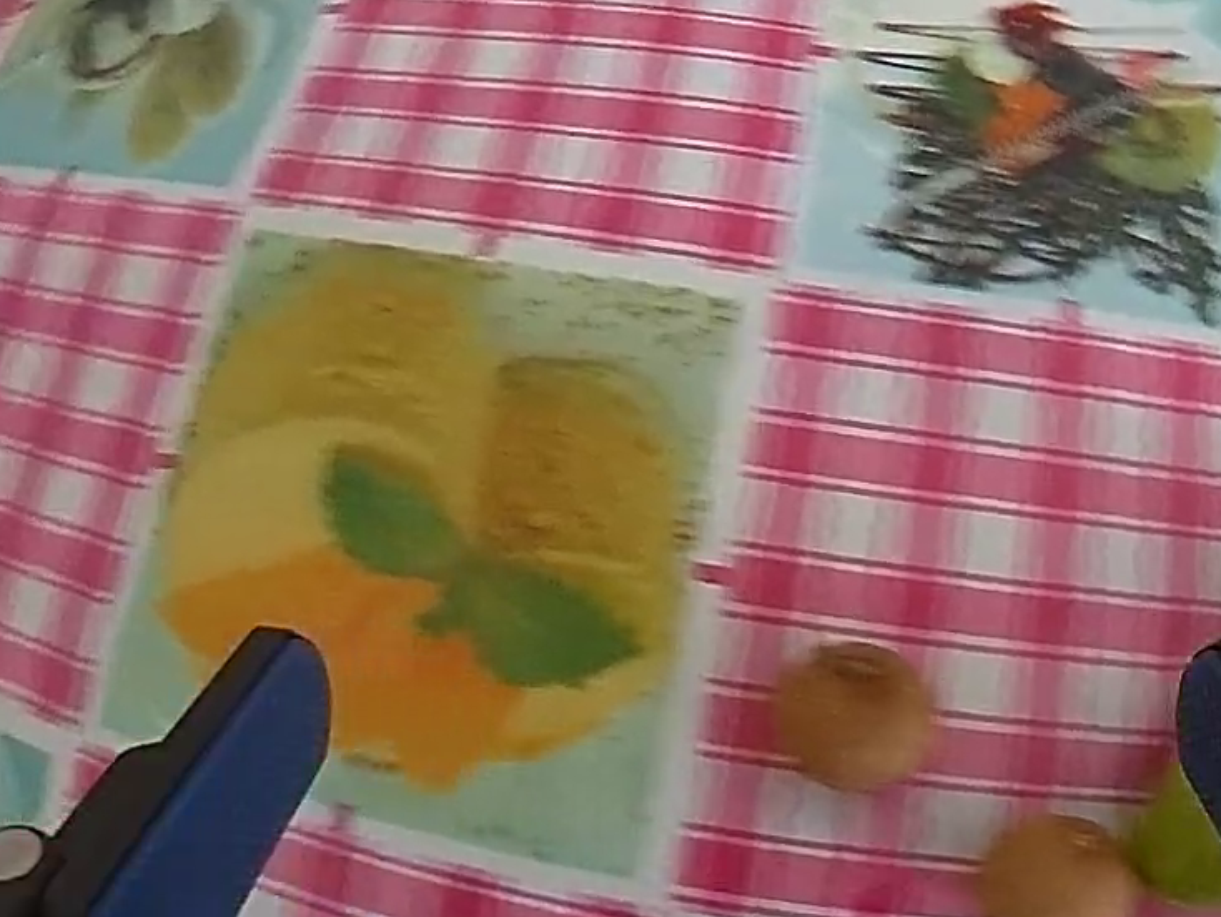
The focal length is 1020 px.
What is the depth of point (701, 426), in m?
0.198
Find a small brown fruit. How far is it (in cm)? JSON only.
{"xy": [852, 708], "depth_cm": 15.4}
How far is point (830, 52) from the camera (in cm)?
23.7
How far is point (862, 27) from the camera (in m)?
0.240
